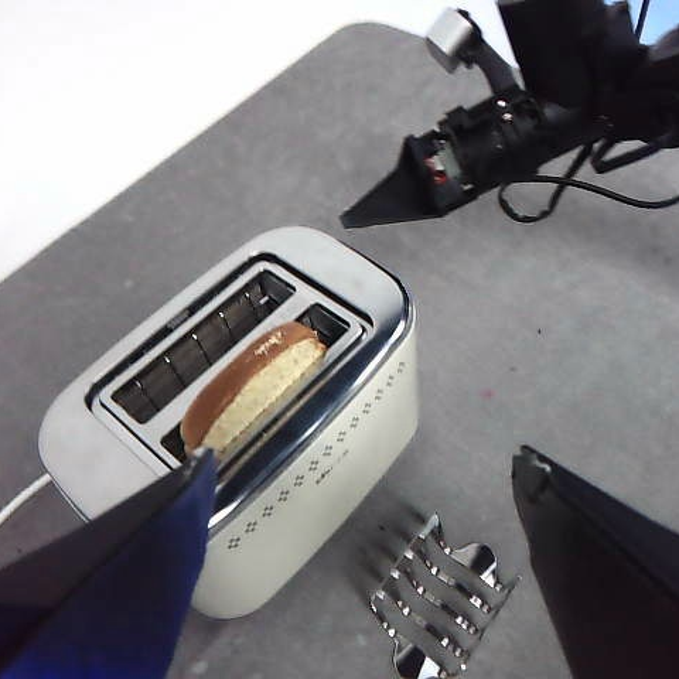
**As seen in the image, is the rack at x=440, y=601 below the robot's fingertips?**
yes

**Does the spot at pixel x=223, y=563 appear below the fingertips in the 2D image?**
yes

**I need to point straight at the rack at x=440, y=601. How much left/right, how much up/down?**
0.058 m to the right / 0.293 m down

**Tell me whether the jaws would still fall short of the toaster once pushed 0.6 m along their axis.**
no

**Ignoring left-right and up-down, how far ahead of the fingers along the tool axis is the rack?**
0.282 m

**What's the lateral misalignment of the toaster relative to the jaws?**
0.033 m to the left

